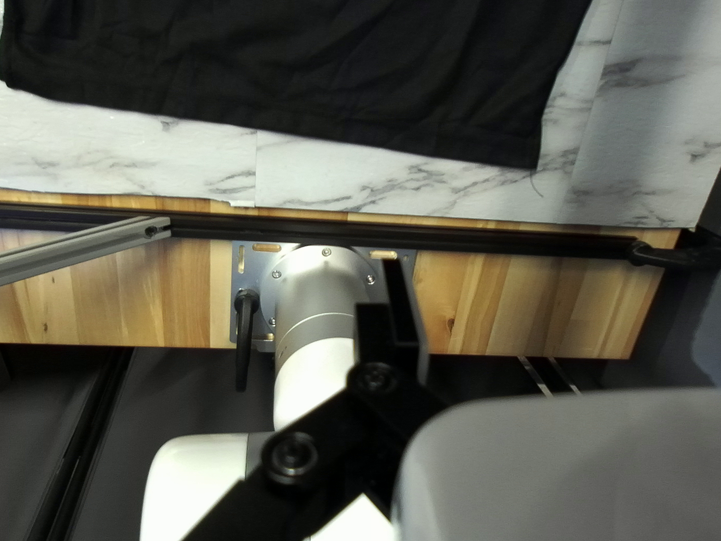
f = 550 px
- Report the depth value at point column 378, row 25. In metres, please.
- It's 0.458 metres away.
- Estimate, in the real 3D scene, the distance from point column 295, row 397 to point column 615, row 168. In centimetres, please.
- Close to 38.8 centimetres.
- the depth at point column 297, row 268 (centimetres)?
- 52.8 centimetres from the camera.
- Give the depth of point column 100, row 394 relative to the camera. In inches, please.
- Point column 100, row 394 sits about 21.8 inches away.
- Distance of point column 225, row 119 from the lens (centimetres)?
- Roughly 47.5 centimetres from the viewpoint.
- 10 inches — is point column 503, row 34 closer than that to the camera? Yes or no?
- No.
